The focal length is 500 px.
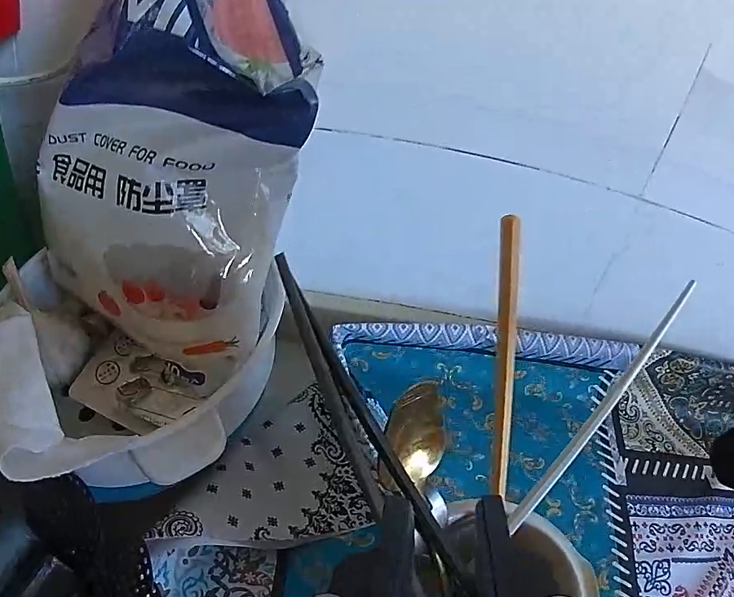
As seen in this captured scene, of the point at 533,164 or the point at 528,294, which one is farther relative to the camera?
the point at 528,294

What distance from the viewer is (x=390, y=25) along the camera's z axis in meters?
0.241

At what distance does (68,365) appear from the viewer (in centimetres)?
25.9

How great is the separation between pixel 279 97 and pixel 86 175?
0.100 m

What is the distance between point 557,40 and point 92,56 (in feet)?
0.721

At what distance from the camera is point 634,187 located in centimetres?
27.2

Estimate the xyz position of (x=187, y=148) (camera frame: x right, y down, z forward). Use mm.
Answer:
(-73, -62, 187)

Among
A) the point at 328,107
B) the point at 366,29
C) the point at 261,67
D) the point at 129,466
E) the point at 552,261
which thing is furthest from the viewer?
the point at 552,261

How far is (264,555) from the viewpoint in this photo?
0.863 ft

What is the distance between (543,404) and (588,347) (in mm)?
61

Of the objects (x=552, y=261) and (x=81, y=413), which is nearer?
(x=81, y=413)

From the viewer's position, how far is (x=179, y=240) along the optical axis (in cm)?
20.7

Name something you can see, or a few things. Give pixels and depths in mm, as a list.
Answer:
- cream cup (571,570): 178 mm

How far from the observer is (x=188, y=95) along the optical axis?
0.172 meters

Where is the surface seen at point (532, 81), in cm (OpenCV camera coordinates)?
(8.5, -12.2, 24.7)

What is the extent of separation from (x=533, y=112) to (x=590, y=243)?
0.326 ft

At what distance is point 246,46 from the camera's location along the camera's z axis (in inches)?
5.79

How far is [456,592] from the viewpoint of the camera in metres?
0.167
